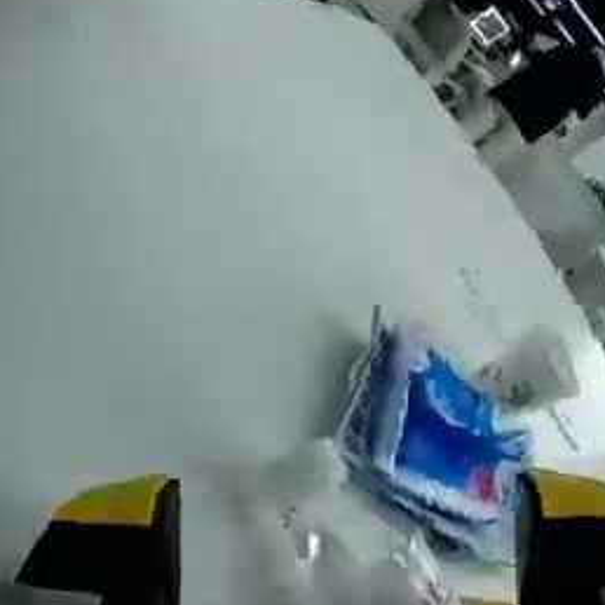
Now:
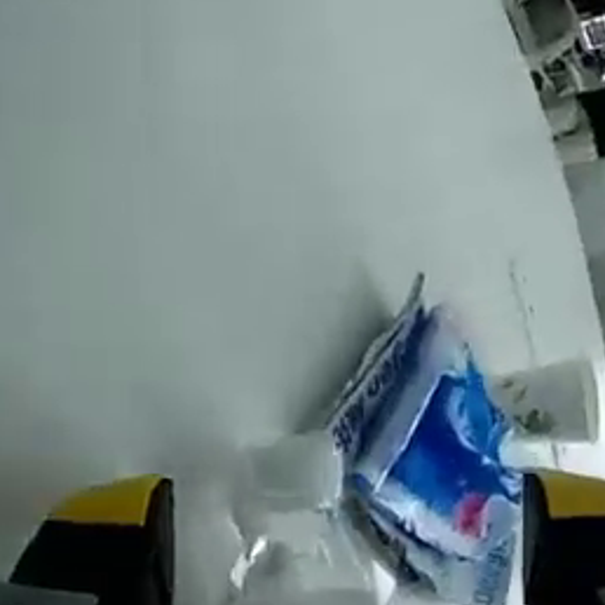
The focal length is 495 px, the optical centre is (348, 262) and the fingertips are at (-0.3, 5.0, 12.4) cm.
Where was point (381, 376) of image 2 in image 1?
[367, 391]
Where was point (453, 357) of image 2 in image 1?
[419, 358]
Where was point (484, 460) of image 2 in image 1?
[475, 433]
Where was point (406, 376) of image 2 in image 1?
[385, 381]
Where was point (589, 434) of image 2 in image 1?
[573, 394]
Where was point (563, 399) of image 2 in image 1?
[535, 367]
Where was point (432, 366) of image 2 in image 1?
[404, 369]
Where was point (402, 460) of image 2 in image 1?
[404, 450]
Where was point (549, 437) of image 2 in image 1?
[536, 405]
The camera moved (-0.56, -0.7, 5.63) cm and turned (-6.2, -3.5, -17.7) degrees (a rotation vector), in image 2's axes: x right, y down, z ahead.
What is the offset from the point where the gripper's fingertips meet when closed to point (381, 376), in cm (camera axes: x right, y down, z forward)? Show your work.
Match in image 1: (367, 391)
Lens distortion: small
Without the rotation = (367, 391) rotated by (6.2, 3.5, 17.7) degrees = (365, 340)
Parallax in y = 340 - 376 = -36 px
Pixels from centre = 340 - 262 = 78 px
Depth = (focal length * move down - pixels from centre * move ahead) / parallax = (495 * (-0.7) - 78 * 5.63) / (-36) = (-346.5 - 439.14) / (-36) = -785.64 / (-36) = 21.8 cm
Right of the camera = (x - centre x) * depth / focal length = (381 - 348) * 21.8 / 495 = 1.5 cm
Down from the camera = (y - centre y) * depth / focal length = (376 - 262) * 21.8 / 495 = 5.0 cm
From the fingertips = (right, down, depth) - fingertips = (1.5, 5.0, 21.8) - (-0.3, 5.0, 12.4) = (1.8, 0.0, 9.4) cm
If I closed now, would that point be between the fingertips? no
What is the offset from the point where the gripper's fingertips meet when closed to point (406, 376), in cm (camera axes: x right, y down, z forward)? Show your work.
Match in image 1: (385, 381)
Lens distortion: small
Without the rotation = (385, 381) rotated by (6.2, 3.5, 17.7) degrees = (385, 337)
Parallax in y = 337 - 376 = -39 px
Pixels from centre = 337 - 262 = 75 px
Depth = (focal length * move down - pixels from centre * move ahead) / parallax = (495 * (-0.7) - 75 * 5.63) / (-39) = (-346.5 - 422.25) / (-39) = -768.75 / (-39) = 19.7 cm
Right of the camera ≈ 2.4 cm
Down from the camera ≈ 4.7 cm
From the fingertips = (right, down, depth) - fingertips = (2.4, 4.7, 19.7) - (-0.3, 5.0, 12.4) = (2.7, -0.3, 7.3) cm
If I closed now, would that point be between the fingertips? no
